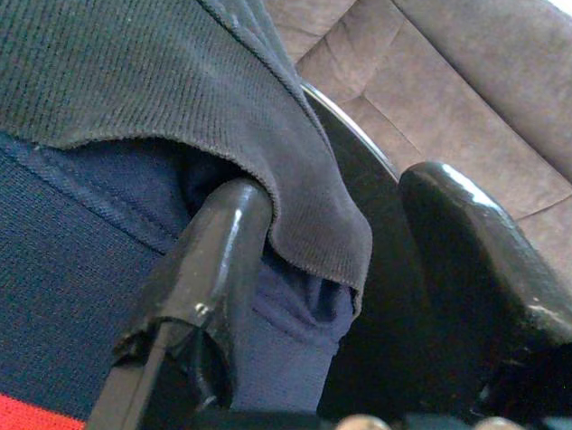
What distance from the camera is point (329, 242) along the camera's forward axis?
0.420 ft

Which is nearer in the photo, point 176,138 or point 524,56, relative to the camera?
point 176,138

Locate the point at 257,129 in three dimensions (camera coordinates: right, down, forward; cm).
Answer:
(-0.8, -2.5, 10.5)

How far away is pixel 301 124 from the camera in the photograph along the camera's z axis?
0.13 metres

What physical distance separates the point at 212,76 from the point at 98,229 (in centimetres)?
4.8

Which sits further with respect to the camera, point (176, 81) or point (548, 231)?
point (548, 231)

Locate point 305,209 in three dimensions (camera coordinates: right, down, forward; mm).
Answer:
(7, -2, 120)

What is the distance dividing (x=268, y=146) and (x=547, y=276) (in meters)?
0.07

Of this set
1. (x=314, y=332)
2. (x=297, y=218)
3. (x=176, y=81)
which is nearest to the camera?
(x=176, y=81)

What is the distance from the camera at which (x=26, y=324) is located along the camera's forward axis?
77mm

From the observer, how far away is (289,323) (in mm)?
132

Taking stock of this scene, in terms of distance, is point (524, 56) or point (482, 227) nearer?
point (482, 227)

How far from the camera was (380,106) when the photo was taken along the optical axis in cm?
79.4

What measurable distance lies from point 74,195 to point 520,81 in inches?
35.07

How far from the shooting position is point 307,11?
0.78 meters

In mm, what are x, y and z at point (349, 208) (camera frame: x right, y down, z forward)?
(25, -3, 143)

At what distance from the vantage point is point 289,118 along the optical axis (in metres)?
0.12

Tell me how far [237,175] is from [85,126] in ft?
0.12

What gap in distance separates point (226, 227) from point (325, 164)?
0.07m

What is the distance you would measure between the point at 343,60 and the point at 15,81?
2.633ft

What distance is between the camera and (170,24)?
9.0 cm

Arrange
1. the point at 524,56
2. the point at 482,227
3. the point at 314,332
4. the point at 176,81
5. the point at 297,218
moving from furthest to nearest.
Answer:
1. the point at 524,56
2. the point at 314,332
3. the point at 297,218
4. the point at 176,81
5. the point at 482,227

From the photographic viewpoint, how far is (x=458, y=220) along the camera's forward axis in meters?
0.07
